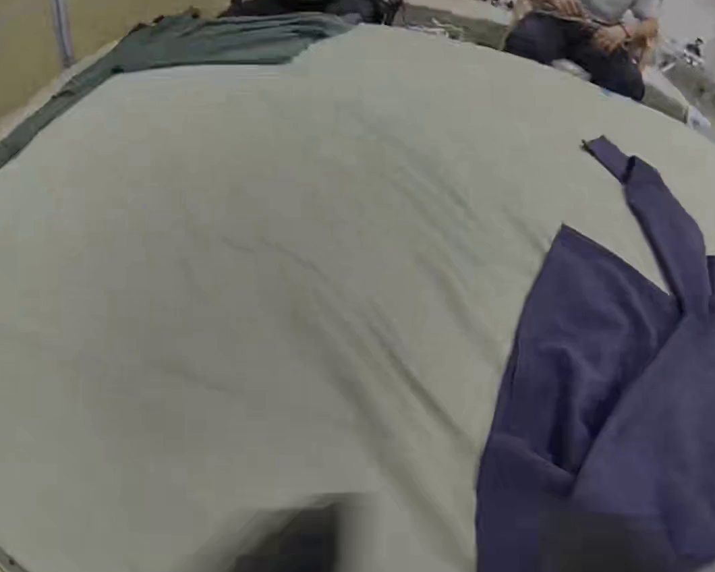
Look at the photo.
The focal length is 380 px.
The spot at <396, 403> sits 22 cm from the camera.
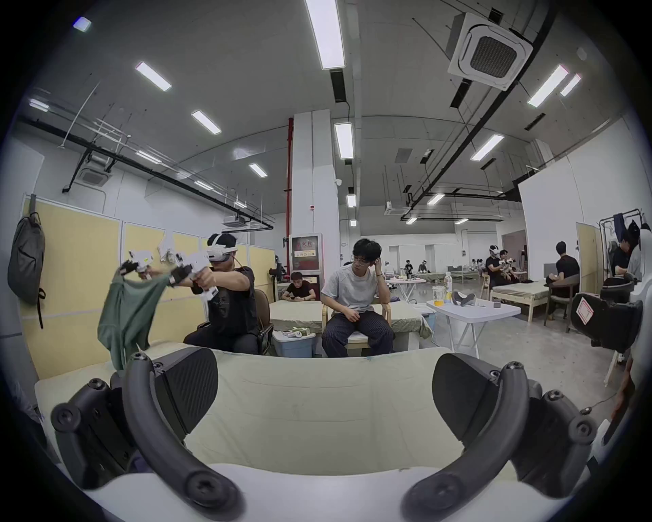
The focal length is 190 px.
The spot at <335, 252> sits 428 cm from the camera.
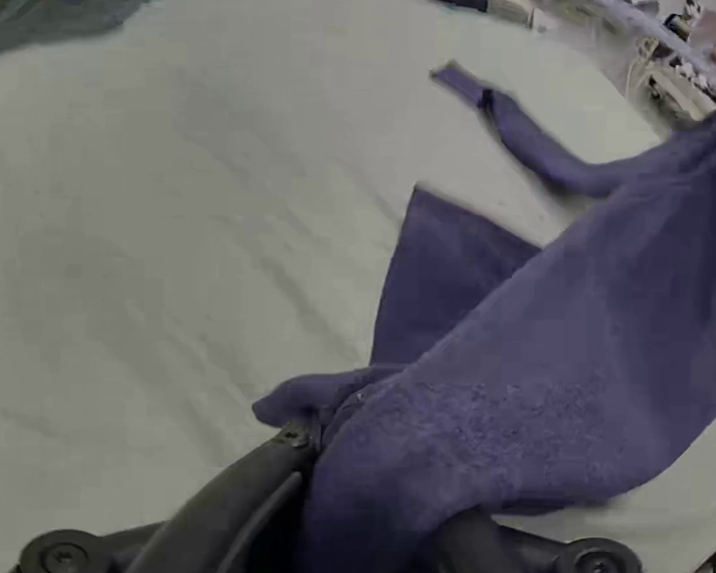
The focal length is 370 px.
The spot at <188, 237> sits 26 cm from the camera.
